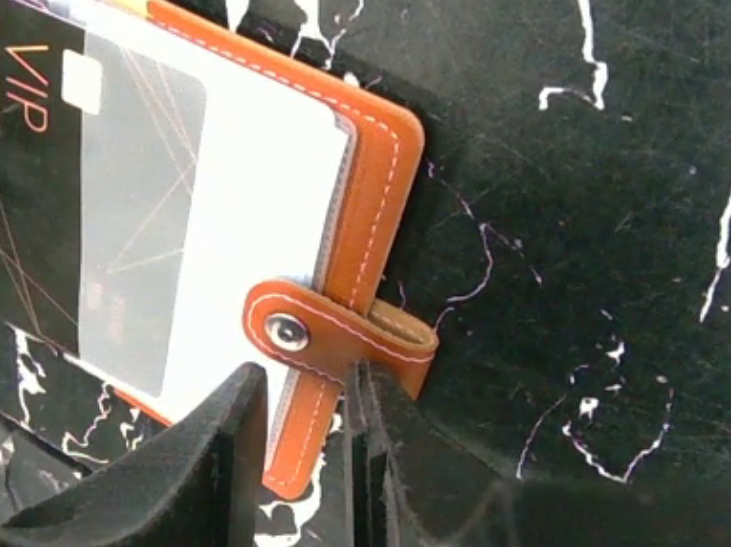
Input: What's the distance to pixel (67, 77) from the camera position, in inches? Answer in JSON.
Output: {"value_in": 5.9}
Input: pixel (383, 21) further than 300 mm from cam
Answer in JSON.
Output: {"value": false}
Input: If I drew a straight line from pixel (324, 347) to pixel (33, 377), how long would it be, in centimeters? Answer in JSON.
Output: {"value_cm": 11.8}
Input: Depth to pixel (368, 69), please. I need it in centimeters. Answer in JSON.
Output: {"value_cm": 13.2}
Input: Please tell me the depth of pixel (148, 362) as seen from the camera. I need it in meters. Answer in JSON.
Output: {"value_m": 0.177}
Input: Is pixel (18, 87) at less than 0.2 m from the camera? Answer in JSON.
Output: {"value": true}
